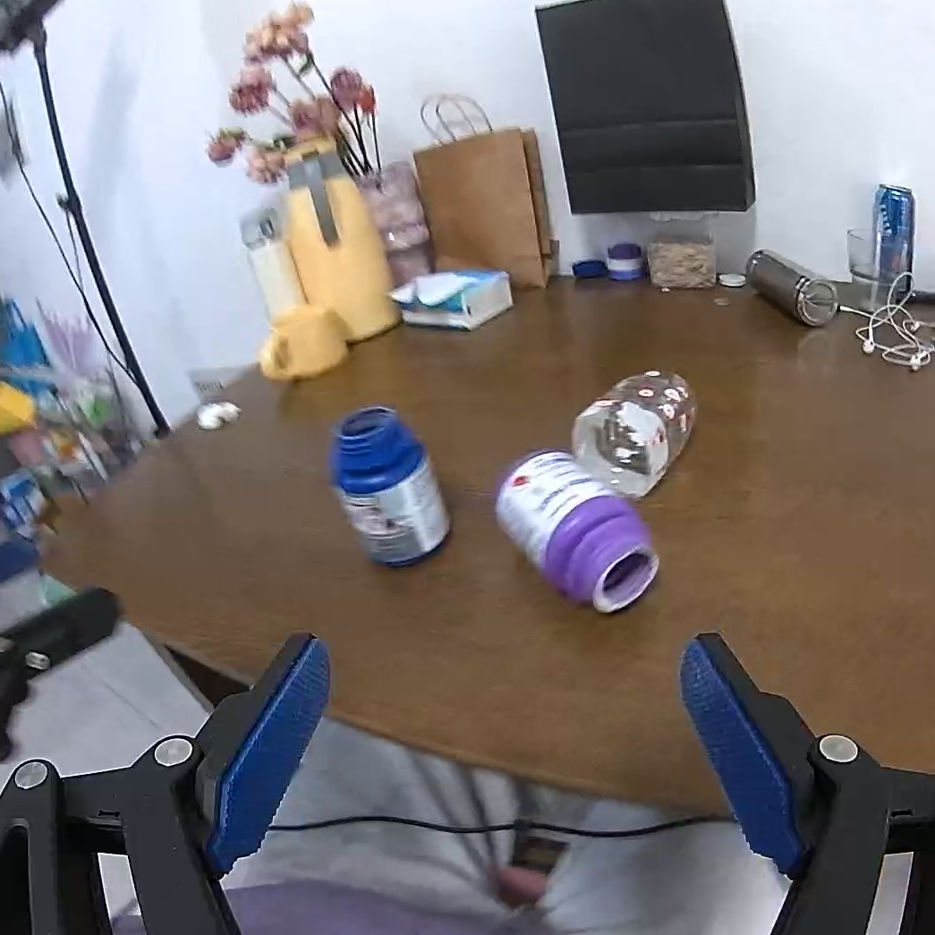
| the purple bottle at x=585, y=538 physical width | 5.8 centimetres |
| the purple bottle at x=585, y=538 length | 10.4 centimetres |
| 3D dist the tissue box at x=461, y=300 to the purple bottle at x=585, y=538 | 50.3 centimetres |
| farther of the purple bottle at x=585, y=538 and the yellow mug | The yellow mug |
| real distance the blue bottle at x=381, y=473 to the yellow mug at x=307, y=340 | 43.8 centimetres |
| bigger of the tissue box and the blue bottle at x=381, y=473 | The tissue box |
